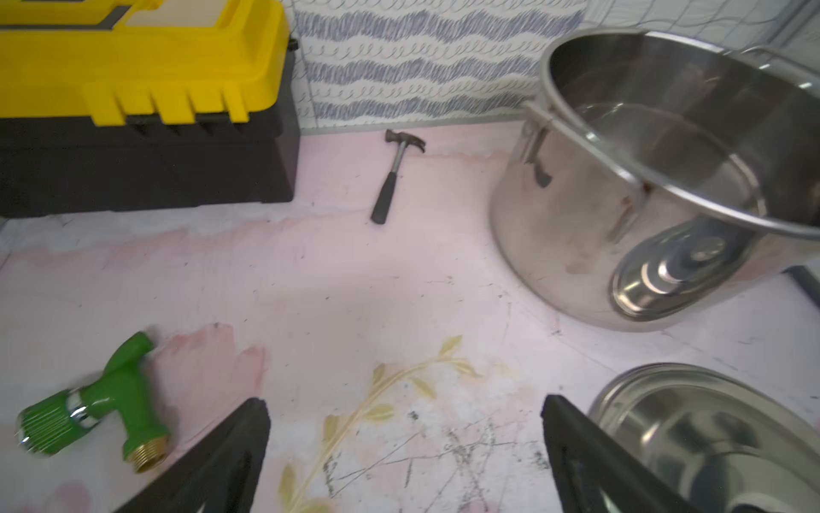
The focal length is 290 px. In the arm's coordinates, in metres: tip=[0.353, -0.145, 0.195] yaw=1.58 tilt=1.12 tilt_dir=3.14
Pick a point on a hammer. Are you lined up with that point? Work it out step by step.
Hammer: at (402, 137)
Where the gripper would land if lowered vertically: (397, 455)
Offset right in the image ≈ 0.001 m
Offset up in the image ≈ 0.372 m
Image right, in the arm's axes = (cos(yaw), sin(yaw)) = (cos(1.58), sin(1.58)) = (-0.009, 1.000)
Image up, in the arm's axes = (-sin(yaw), cos(yaw)) = (-1.000, -0.009)
Move = offset right · image right + offset up · image up = 0.001 · (-0.009, 1.000) + 0.372 · (-1.000, -0.009) = (-0.372, -0.002) m
Target = tip + move = (0.353, -0.145) + (-0.372, -0.002) = (-0.019, -0.147) m
Length of the move = √((-0.372)² + (-0.002)²) = 0.372 m
Lined up (within 0.02 m)? 0.372 ≥ 0.02, so no
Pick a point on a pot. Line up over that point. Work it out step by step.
Pot: at (656, 201)
Where the gripper would land if lowered vertically: (397, 455)
Offset right in the image ≈ 0.154 m
Offset up in the image ≈ 0.111 m
Image right, in the arm's axes = (cos(yaw), sin(yaw)) = (cos(1.58), sin(1.58)) = (-0.009, 1.000)
Image up, in the arm's axes = (-sin(yaw), cos(yaw)) = (-1.000, -0.009)
Move = offset right · image right + offset up · image up = 0.154 · (-0.009, 1.000) + 0.111 · (-1.000, -0.009) = (-0.112, 0.153) m
Target = tip + move = (0.353, -0.145) + (-0.112, 0.153) = (0.241, 0.008) m
Length of the move = √((-0.112)² + 0.153²) = 0.190 m
Lined up already (within 0.02 m)? 0.190 ≥ 0.02, so no
